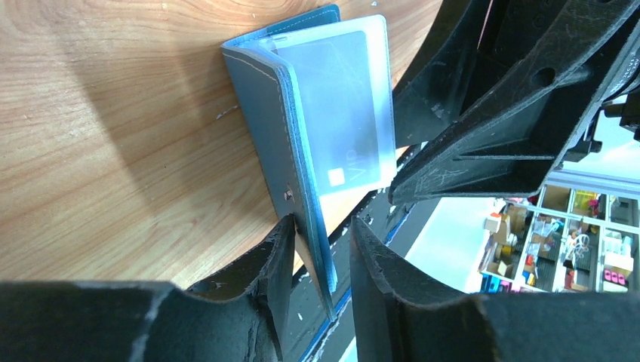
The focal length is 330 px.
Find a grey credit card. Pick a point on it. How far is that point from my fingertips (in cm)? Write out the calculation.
Where the fingertips would meet: pixel (322, 222), depth ≈ 14.9 cm
Grey credit card: pixel (332, 73), depth ≈ 13.2 cm
Ahead = object depth − fingertip depth = 13.2 − 14.9 = -1.7 cm
Right of the fingertips ≈ 0.4 cm
Down from the fingertips ≈ -6.2 cm
Distance = √(ahead² + right² + down²) = √((-1.7)² + 0.4² + (-6.2)²) = 6.4 cm
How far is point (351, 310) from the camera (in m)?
0.29
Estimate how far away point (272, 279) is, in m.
0.08
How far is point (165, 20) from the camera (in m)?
0.12
